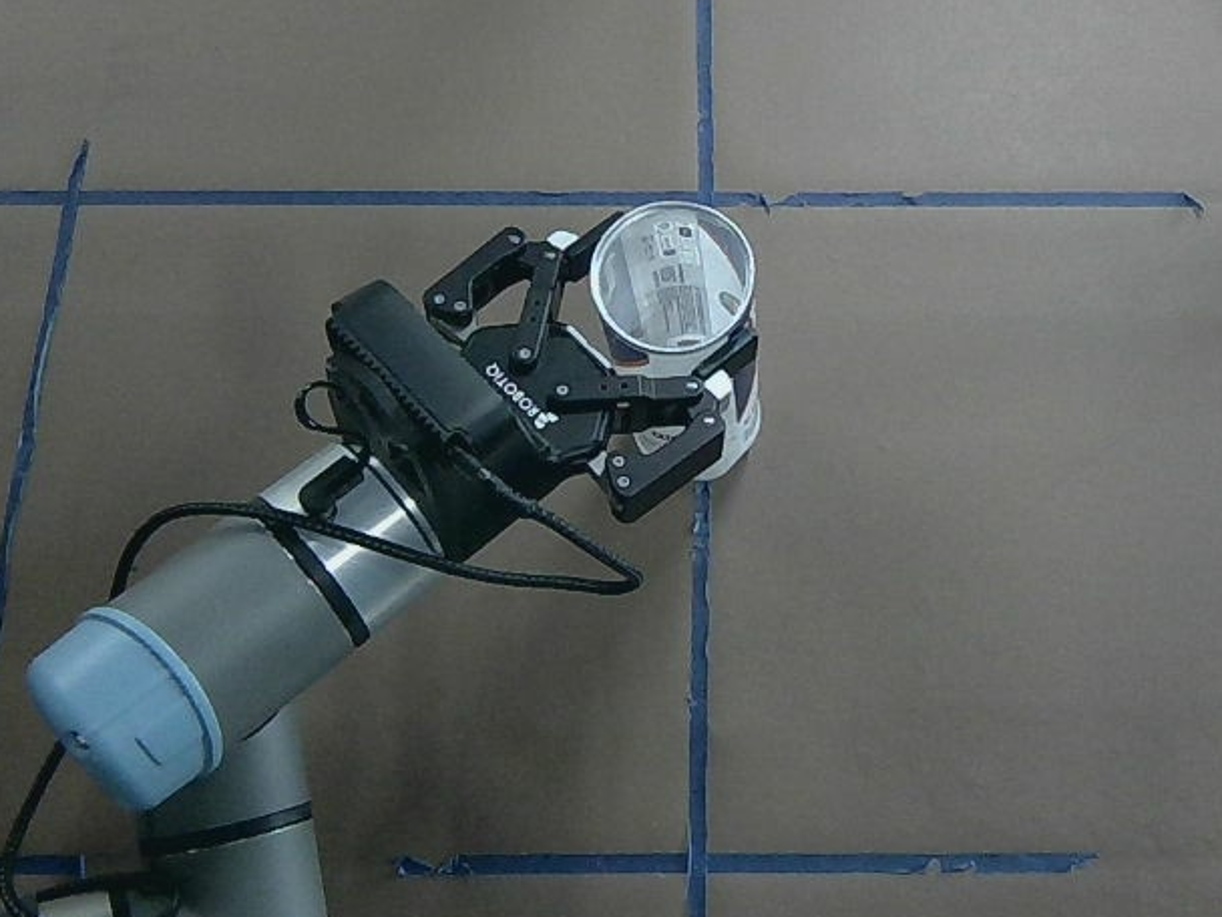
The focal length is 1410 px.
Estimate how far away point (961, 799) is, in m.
0.768
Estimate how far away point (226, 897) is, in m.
0.605
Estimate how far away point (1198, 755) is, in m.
0.781
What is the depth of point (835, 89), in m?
0.930
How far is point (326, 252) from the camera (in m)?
0.884
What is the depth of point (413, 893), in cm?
75.1
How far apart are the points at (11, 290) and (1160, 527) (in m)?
0.711
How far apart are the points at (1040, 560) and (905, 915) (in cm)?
21.2
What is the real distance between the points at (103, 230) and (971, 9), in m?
0.582
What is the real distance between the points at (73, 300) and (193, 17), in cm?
21.3
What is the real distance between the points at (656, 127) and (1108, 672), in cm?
43.7
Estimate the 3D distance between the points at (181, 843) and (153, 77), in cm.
53.0
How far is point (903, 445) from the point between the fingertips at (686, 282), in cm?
22.6
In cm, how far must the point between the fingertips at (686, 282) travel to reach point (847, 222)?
24.7
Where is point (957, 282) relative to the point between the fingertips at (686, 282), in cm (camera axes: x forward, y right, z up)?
21.1, 16.3, 1.3
